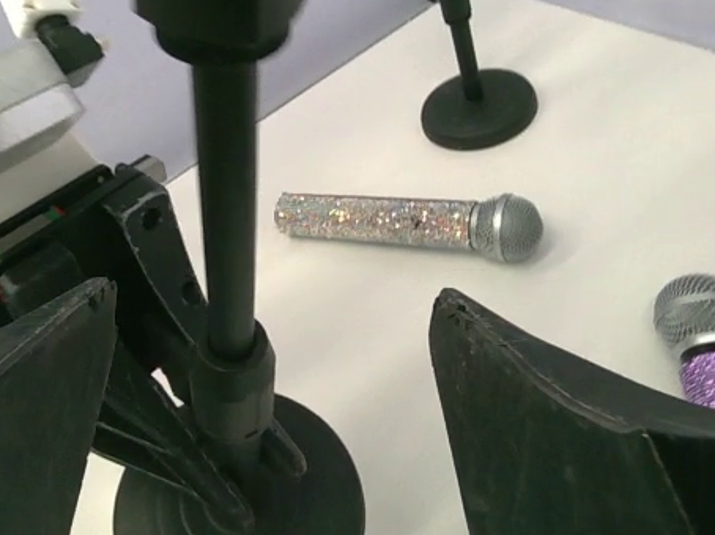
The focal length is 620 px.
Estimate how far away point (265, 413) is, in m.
0.178
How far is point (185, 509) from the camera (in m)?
0.254
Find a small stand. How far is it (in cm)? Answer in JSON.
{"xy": [484, 107], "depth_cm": 58.2}
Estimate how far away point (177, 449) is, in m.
0.209
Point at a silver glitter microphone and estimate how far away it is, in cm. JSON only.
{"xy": [501, 227], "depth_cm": 44.5}
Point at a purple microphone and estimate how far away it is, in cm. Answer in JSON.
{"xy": [704, 320], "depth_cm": 34.5}
